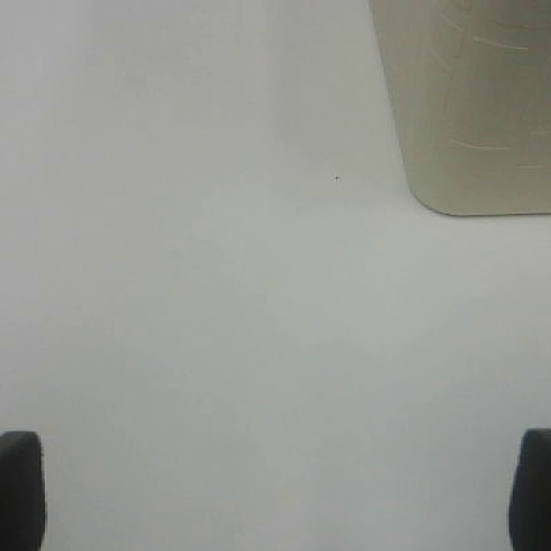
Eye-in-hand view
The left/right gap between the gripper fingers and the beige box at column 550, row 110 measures 145 mm right.
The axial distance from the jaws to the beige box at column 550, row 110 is 258 mm.
